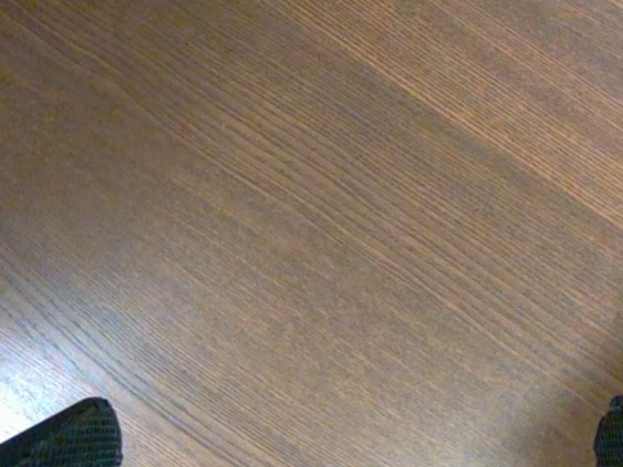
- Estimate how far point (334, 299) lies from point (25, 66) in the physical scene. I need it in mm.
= 269
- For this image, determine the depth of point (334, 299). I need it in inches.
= 12.8
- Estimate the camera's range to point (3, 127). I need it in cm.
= 37.0
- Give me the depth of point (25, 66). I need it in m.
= 0.370
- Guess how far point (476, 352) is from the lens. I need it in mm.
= 308
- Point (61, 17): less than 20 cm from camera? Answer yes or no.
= No.
